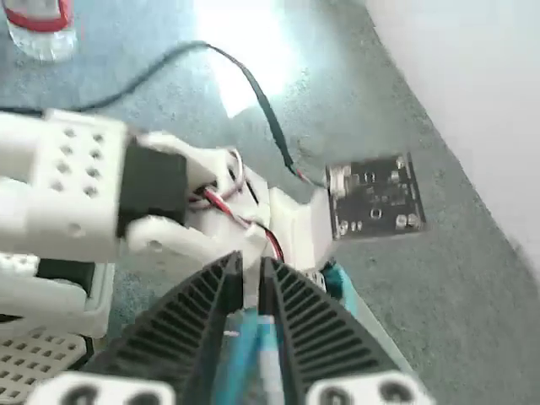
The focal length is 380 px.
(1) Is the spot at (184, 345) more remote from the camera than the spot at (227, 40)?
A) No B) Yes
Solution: A
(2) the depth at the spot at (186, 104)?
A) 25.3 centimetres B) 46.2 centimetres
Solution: B
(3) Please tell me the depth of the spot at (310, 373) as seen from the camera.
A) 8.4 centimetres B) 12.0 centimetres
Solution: A
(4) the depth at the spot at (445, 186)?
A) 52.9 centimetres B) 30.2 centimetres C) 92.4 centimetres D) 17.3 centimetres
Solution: A
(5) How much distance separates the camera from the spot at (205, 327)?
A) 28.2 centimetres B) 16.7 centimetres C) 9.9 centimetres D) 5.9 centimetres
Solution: C
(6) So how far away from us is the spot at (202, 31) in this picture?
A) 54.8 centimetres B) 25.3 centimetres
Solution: A
